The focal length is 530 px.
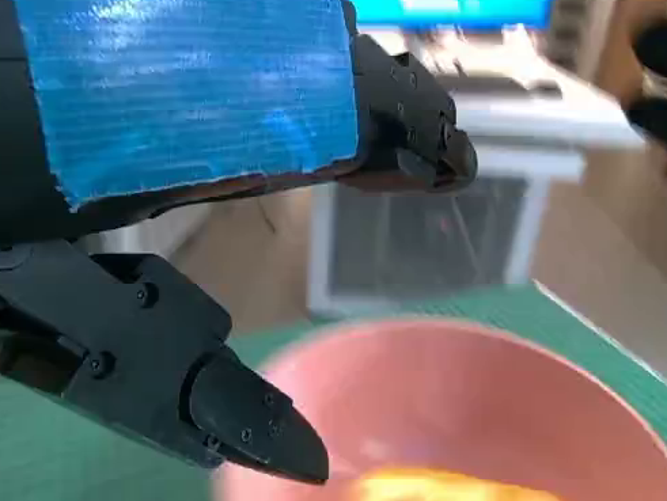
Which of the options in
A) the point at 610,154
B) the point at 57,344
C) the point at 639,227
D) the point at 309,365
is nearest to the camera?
the point at 57,344

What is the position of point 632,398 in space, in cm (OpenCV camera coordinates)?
(23.1, 11.5, 40.0)

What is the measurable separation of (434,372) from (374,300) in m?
1.073

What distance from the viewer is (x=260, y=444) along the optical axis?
3.95 inches

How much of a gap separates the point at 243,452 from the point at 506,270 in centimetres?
128.7

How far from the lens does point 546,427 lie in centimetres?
29.6

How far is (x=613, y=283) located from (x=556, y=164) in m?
1.160

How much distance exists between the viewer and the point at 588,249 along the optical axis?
2.282 m

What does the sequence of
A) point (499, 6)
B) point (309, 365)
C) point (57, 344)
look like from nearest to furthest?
point (57, 344), point (309, 365), point (499, 6)

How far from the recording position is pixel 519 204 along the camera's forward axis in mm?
1215

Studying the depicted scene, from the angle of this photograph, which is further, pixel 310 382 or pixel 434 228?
pixel 434 228

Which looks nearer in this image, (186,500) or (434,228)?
(186,500)

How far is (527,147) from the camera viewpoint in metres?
1.113

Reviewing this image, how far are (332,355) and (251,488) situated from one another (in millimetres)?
86

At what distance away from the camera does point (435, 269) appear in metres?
1.336

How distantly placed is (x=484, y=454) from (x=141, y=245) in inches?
56.84

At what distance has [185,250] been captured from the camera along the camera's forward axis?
188.0cm

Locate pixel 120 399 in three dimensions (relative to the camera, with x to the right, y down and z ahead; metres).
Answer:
(-0.031, 0.022, 0.080)

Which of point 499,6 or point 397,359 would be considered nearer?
point 397,359

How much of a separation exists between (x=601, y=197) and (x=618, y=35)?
1.606m

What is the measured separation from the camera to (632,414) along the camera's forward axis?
10.11 inches

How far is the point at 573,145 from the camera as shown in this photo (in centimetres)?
110.0

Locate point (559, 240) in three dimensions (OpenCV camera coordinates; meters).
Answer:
(1.009, -0.043, 2.334)
